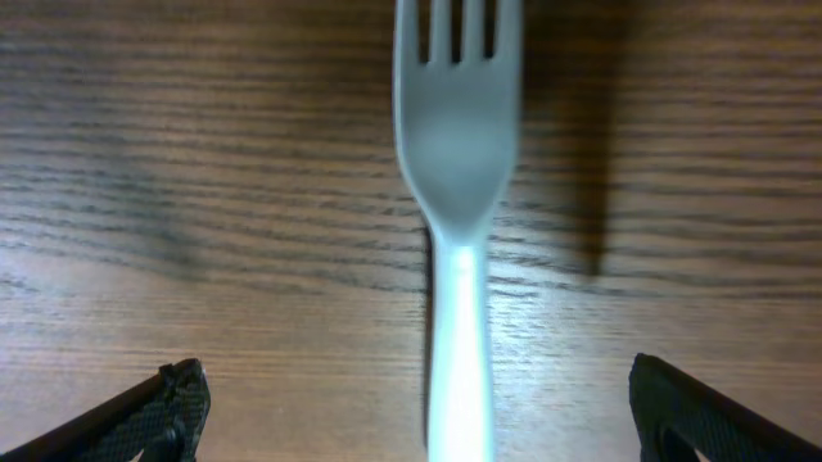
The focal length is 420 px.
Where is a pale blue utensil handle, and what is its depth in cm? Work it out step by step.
Location: (460, 402)
Endpoints: (432, 349), (489, 349)
Apparent size = 489 - 432 = 57 px
Actual size ≈ 1.5 cm
Depth = focal length × actual size / apparent size = 420 × 1.5 / 57 = 11.1 cm
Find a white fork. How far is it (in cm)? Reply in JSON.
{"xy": [455, 96], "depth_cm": 8.1}
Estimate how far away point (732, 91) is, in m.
0.09
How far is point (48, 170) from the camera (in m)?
0.10
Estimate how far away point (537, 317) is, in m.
0.11
